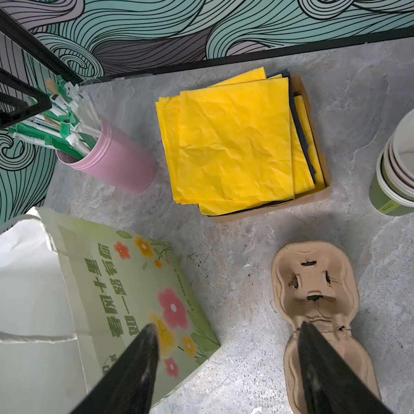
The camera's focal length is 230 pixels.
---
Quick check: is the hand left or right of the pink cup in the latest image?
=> right
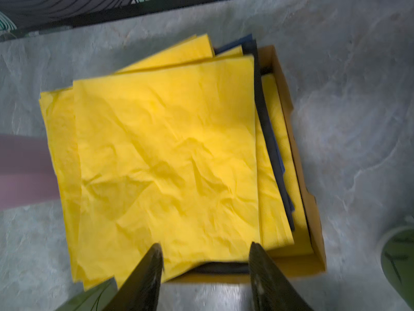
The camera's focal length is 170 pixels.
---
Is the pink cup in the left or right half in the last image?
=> left
